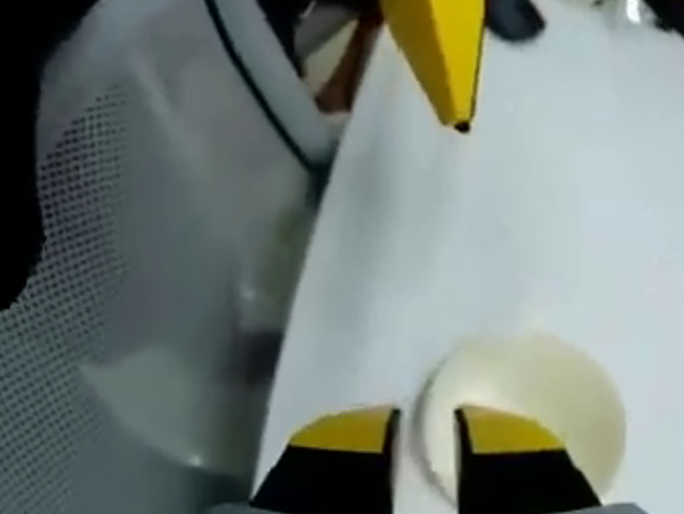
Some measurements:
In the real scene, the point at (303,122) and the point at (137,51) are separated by 12.6 cm, point to point.
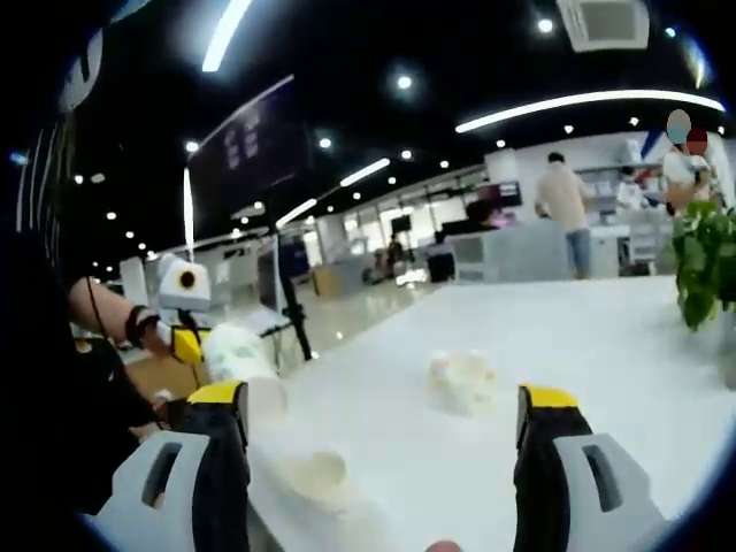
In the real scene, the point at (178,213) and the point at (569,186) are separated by 636.8 cm, point to point.
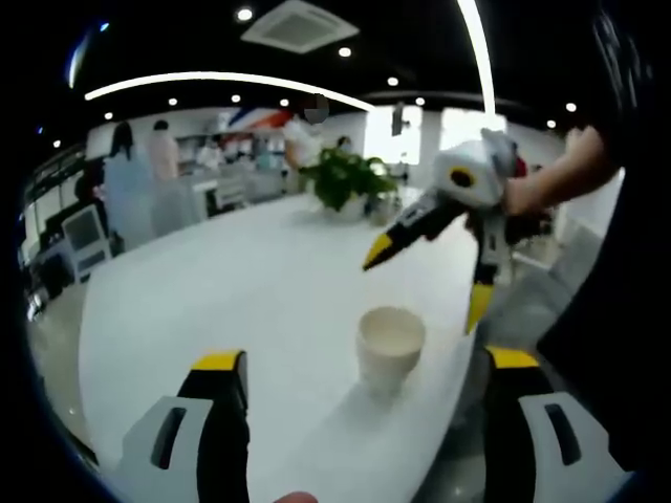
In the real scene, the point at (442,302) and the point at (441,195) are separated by 28.4 cm, point to point.
